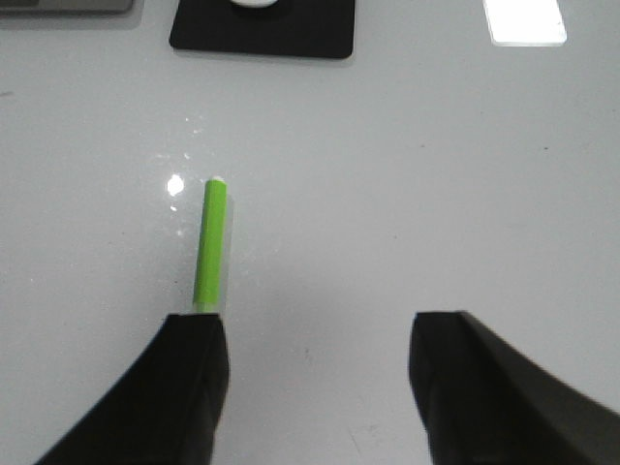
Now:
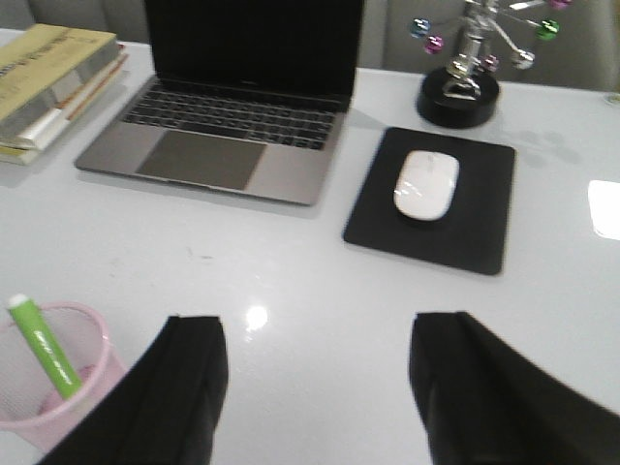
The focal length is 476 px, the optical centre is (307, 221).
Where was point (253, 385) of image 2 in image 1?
[86, 222]
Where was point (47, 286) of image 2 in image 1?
out of view
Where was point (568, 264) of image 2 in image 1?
[419, 31]
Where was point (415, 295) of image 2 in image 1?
[259, 94]
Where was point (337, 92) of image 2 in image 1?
out of view
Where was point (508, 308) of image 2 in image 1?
[358, 89]
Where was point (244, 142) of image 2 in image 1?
out of view
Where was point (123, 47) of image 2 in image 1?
out of view
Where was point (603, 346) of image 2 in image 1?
[453, 107]
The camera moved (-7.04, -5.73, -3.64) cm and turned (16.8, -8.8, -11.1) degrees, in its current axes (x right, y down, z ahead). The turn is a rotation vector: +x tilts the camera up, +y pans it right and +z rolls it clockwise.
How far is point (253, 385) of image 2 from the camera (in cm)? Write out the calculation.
In image 1: (86, 222)
Lens distortion: small
Without the rotation = (86, 222) rotated by (-16.8, 8.8, 11.1) degrees = (155, 325)
Disparity in x = 155 - 253 = -98 px
Pixels from centre = 155 - 307 = -152 px
Depth = (focal length * move right - pixels from centre * move ahead) / disparity = (476 * (-7.04) - (-152) * (-3.64)) / (-98) = (-3351.04 - 553.28) / (-98) = -3904.32 / (-98) = 39.8 cm
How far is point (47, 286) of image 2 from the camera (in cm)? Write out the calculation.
In image 1: out of view, so can't triangulate
Estimated depth ~ 47.5 cm
